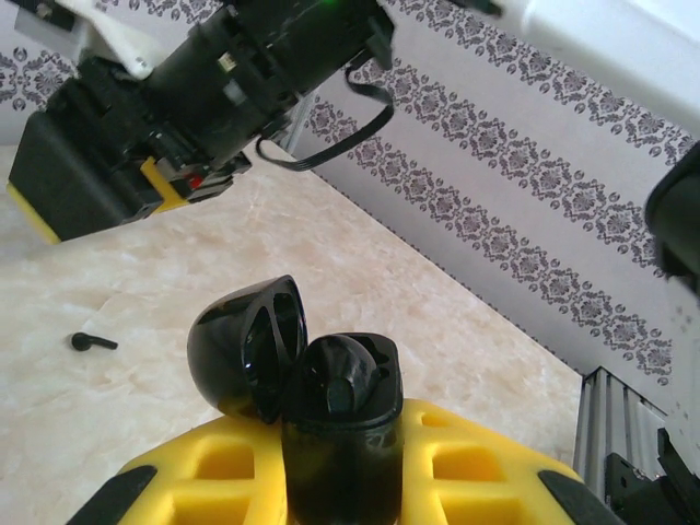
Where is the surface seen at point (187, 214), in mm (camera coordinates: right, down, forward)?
(-192, -63, 533)

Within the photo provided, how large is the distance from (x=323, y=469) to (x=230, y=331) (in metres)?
0.026

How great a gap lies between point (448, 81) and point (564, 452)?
0.577 meters

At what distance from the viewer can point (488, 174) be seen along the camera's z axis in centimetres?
72.5

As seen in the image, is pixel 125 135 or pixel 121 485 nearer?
pixel 121 485

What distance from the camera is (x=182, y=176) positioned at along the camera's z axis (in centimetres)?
20.4

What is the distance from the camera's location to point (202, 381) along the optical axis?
7.0cm

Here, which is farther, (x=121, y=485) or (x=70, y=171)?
(x=70, y=171)

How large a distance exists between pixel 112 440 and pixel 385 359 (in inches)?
11.19

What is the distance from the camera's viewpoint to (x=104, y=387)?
31.9cm

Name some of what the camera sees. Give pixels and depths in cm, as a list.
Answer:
- glossy black charging case (339, 438): 6.3 cm

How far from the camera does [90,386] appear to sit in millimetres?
315

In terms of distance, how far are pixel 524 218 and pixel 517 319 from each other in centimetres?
18.2

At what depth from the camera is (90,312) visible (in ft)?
1.191

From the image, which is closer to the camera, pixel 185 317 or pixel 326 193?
pixel 185 317

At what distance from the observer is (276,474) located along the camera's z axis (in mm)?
61

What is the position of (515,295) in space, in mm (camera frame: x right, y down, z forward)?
(304, 52, 755)

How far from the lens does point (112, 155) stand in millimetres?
195
